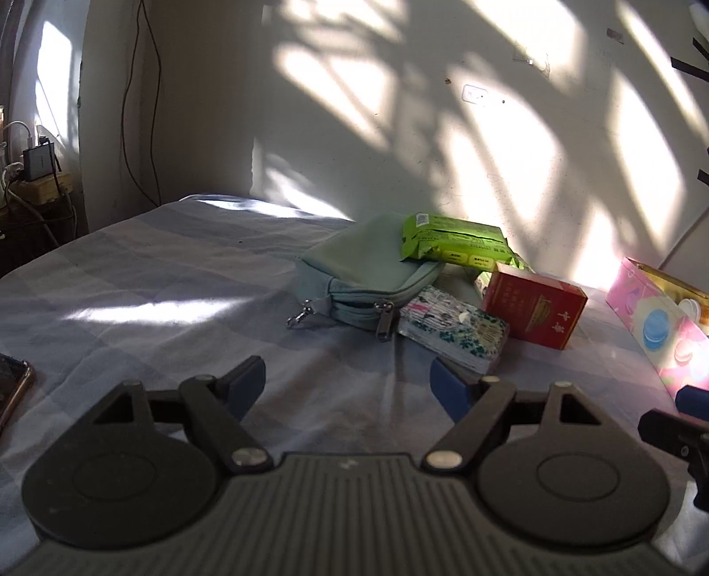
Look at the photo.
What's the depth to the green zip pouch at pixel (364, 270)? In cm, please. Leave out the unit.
27.7
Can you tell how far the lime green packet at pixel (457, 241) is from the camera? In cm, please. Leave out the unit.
31.7
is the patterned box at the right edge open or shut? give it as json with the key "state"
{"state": "open"}
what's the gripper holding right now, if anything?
it isn't holding anything.
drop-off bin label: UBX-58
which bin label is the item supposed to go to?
UBX-58
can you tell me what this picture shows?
a black gripper faces a cloth-covered surface with a zip pouch, a bright green packet, a floral pack and some boxes on it, with sunlight and shadows on the wall behind.
